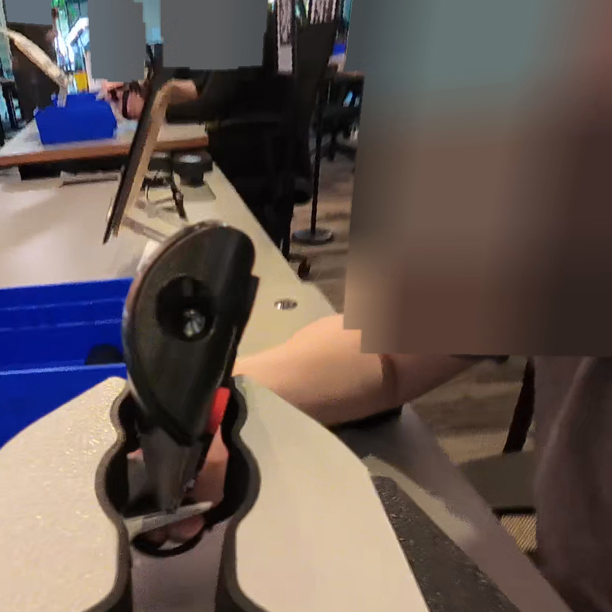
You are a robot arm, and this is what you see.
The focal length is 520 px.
### what is distance of point (379, 587) to the camera
~72 mm

### what is distance of point (378, 604) to the camera
~69 mm

### what is distance of point (421, 469) to the camera
~488 mm

### what is distance of point (152, 394) to the camera
~100 mm

### what is distance of point (30, 410) to the camera
~428 mm

